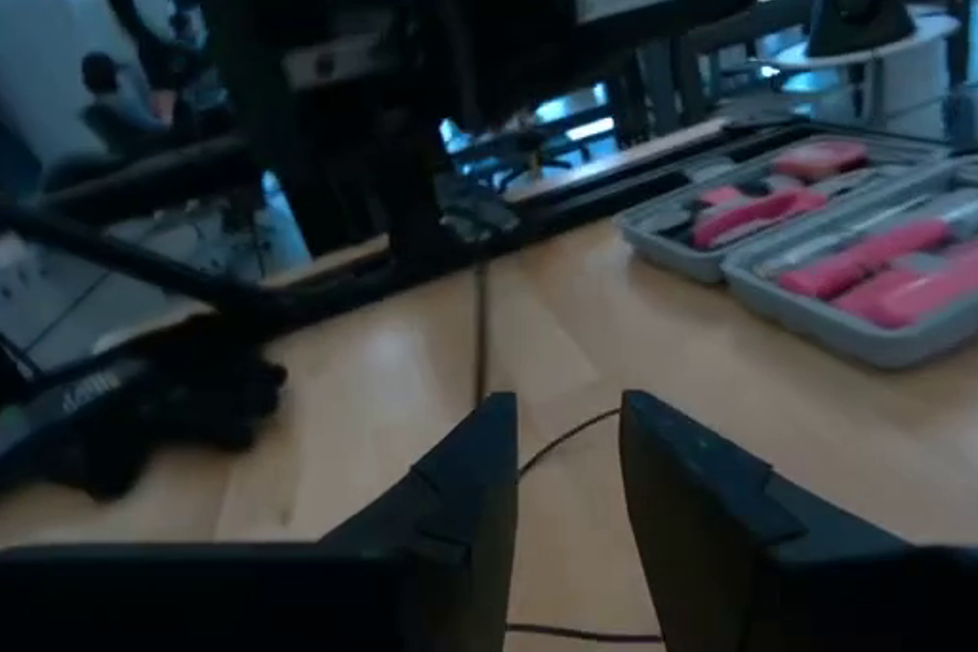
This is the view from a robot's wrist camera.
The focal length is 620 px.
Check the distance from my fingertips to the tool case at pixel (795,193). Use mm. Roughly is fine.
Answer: 380 millimeters.
